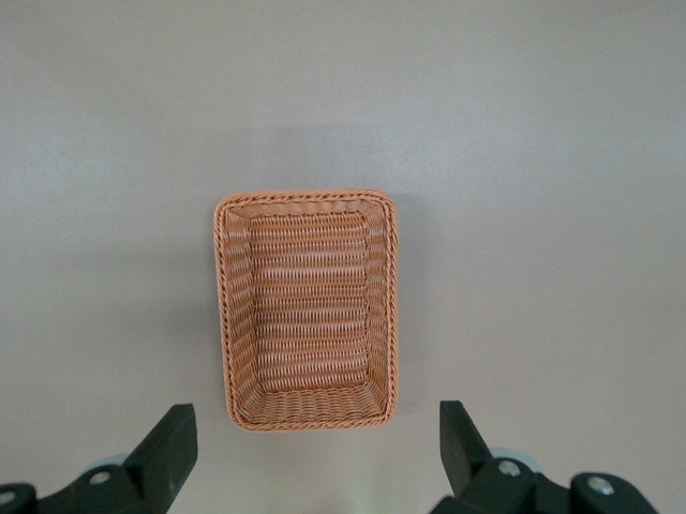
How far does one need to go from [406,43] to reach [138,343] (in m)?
0.592

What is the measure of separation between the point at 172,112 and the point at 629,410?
0.839m

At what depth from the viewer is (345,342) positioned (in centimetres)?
63.8

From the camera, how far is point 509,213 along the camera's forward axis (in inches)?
24.06

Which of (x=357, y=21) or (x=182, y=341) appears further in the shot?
(x=182, y=341)

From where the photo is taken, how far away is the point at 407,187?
0.604m

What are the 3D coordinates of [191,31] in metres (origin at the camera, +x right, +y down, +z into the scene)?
(-0.213, -0.314, 0.568)

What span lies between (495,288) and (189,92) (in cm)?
53.0

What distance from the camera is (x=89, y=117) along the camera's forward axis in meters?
0.584

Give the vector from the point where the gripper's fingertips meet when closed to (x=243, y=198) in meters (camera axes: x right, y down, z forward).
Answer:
(-0.124, -0.139, 0.384)

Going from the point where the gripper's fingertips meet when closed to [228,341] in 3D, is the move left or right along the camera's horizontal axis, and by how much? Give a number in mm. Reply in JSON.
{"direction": "left", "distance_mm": 152}

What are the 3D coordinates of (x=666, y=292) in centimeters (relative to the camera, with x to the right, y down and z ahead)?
(49.3, 5.3, 63.2)

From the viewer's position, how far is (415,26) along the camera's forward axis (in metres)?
0.570

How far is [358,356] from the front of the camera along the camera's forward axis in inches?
25.27

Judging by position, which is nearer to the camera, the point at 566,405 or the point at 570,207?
the point at 570,207

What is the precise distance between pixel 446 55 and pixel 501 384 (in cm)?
50.1

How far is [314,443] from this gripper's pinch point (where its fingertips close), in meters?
0.554

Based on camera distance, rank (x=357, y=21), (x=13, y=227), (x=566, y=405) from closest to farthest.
(x=357, y=21), (x=13, y=227), (x=566, y=405)

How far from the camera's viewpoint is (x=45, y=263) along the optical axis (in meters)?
0.614

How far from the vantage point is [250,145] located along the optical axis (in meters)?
0.592

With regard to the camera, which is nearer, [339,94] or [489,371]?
[339,94]

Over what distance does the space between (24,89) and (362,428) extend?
27.72 inches

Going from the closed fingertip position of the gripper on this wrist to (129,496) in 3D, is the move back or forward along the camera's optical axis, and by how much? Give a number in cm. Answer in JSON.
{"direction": "back", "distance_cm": 6.9}

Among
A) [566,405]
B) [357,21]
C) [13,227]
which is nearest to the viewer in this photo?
[357,21]

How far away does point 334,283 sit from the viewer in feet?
2.042

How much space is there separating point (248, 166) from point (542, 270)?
1.524 feet

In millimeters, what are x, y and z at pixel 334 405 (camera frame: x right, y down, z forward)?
(-16, 222, 625)
